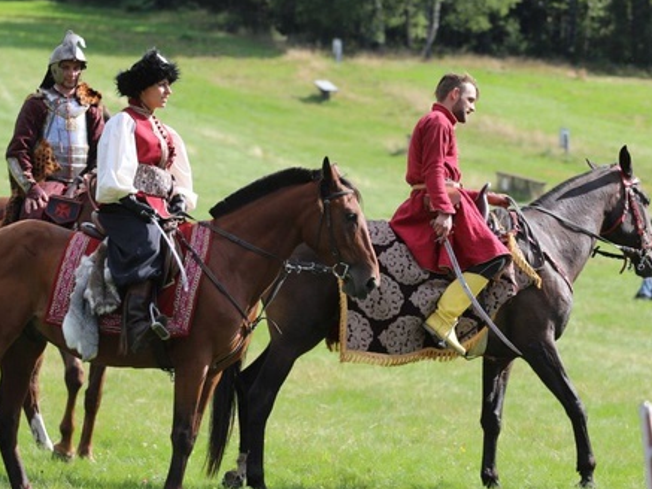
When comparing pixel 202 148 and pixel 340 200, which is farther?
pixel 202 148

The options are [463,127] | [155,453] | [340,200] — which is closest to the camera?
[340,200]

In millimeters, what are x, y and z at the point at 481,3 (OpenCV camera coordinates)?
(7745, -12027, 69466)

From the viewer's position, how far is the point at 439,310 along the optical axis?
1085cm

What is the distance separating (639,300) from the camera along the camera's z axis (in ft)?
81.6

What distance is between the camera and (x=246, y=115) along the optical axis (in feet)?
152

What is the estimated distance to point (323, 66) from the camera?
58480mm

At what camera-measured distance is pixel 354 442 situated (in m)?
12.6

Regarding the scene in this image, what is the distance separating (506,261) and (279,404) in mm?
4478

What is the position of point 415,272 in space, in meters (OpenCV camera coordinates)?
(0.70, 0.22, 10.95)

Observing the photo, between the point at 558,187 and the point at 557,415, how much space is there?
3.52 meters

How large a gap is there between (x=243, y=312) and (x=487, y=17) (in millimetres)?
64892

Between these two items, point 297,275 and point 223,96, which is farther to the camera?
point 223,96

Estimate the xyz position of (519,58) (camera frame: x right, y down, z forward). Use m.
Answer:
(9.86, -9.45, 70.86)

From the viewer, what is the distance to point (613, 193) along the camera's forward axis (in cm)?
1229

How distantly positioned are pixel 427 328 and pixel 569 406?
1339 mm

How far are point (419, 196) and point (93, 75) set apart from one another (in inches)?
1549

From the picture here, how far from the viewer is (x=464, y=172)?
3738cm

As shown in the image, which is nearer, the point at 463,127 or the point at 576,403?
the point at 576,403

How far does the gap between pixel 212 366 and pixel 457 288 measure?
2126 mm

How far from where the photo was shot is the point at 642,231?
12.3m

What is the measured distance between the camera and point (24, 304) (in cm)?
947

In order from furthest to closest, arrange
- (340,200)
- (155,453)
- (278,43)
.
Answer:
(278,43), (155,453), (340,200)
